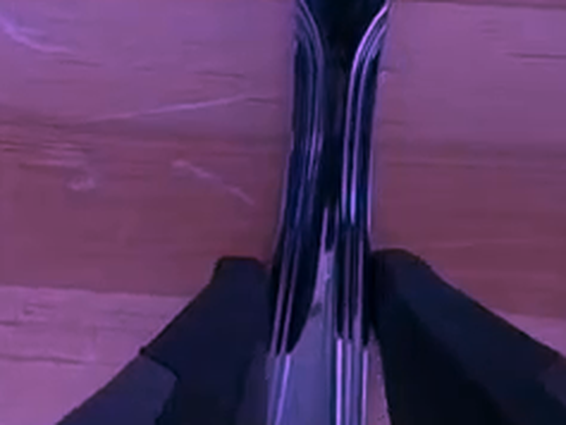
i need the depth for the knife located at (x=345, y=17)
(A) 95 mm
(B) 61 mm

(A)

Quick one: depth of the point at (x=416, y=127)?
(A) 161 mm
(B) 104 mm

(B)

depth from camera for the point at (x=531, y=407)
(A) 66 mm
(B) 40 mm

(A)

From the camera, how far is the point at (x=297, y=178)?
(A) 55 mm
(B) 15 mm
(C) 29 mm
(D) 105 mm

(D)

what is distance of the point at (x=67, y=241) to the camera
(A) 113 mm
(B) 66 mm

(A)

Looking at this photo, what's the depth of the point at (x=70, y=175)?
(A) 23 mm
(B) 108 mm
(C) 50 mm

(B)

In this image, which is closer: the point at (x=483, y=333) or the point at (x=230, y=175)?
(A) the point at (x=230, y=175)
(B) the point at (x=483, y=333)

(B)

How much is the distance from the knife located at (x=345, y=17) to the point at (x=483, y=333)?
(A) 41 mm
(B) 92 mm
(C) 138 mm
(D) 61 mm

(A)

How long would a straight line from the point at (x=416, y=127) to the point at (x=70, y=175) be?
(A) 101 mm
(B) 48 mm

(B)

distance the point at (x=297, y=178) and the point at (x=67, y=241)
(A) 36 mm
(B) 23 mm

(A)

